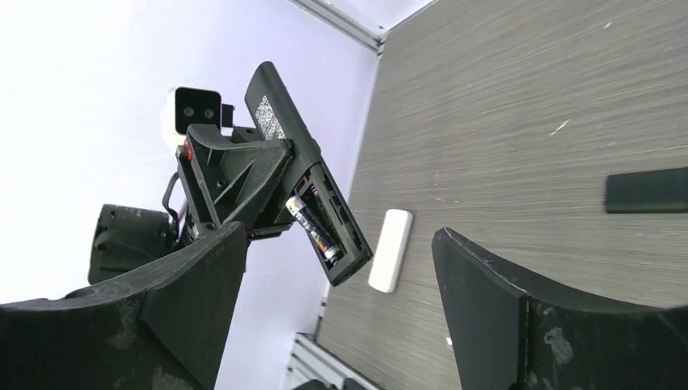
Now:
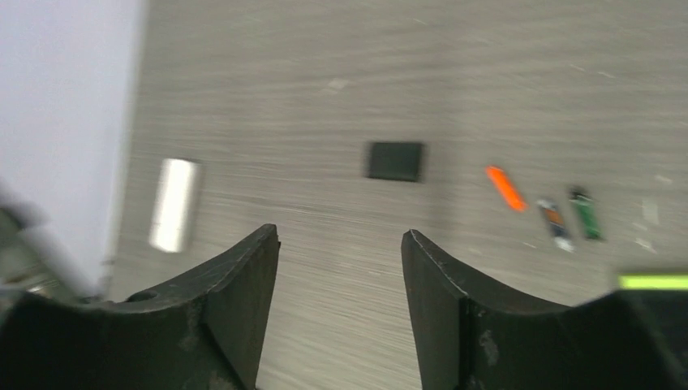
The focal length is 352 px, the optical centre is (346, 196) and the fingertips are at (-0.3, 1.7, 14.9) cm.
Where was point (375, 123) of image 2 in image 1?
[614, 156]
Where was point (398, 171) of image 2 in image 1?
[653, 202]
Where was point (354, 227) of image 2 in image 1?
[594, 268]
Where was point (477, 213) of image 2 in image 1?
out of view
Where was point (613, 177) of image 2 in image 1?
out of view
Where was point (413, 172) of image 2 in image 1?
[676, 201]
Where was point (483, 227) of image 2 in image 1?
out of view
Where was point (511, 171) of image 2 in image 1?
out of view
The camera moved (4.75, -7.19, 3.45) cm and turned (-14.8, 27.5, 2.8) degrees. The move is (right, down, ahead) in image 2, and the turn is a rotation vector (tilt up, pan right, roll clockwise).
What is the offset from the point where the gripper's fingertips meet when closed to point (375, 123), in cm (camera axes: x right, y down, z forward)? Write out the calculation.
In image 1: (614, 156)
Lens distortion: small
Without the rotation = (614, 156) rotated by (14.8, -27.5, -2.8) degrees = (410, 68)
Disparity in y = 68 - 123 = -55 px
Pixels from centre = 68 - 196 = -128 px
Depth = (focal length * move down - pixels from centre * move ahead) / disparity = (352 * (-7.19) - (-128) * 3.45) / (-55) = (-2530.88 - (-441.6)) / (-55) = -2089.28 / (-55) = 38.0 cm
Right of the camera = (x - centre x) * depth / focal length = (375 - 346) * 38.0 / 352 = 3.1 cm
Down from the camera = (y - centre y) * depth / focal length = (123 - 196) * 38.0 / 352 = -7.9 cm
From the fingertips = (right, down, depth) - fingertips = (3.1, -7.9, 38.0) - (-0.3, 1.7, 14.9) = (3.4, -9.6, 23.1) cm
Between the fingers? no
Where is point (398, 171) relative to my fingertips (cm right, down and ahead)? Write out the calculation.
In image 1: (653, 202)
Lens distortion: small
Without the rotation = (653, 202) rotated by (14.8, -27.5, -2.8) degrees = (433, 109)
Disparity in y = 109 - 171 = -62 px
Pixels from centre = 109 - 196 = -87 px
Depth = (focal length * move down - pixels from centre * move ahead) / disparity = (352 * (-7.19) - (-87) * 3.45) / (-62) = (-2530.88 - (-300.15)) / (-62) = -2230.73 / (-62) = 36.0 cm
Right of the camera = (x - centre x) * depth / focal length = (398 - 346) * 36.0 / 352 = 5.3 cm
Down from the camera = (y - centre y) * depth / focal length = (171 - 196) * 36.0 / 352 = -2.6 cm
From the fingertips = (right, down, depth) - fingertips = (5.3, -2.6, 36.0) - (-0.3, 1.7, 14.9) = (5.6, -4.3, 21.1) cm
Between the fingers? no
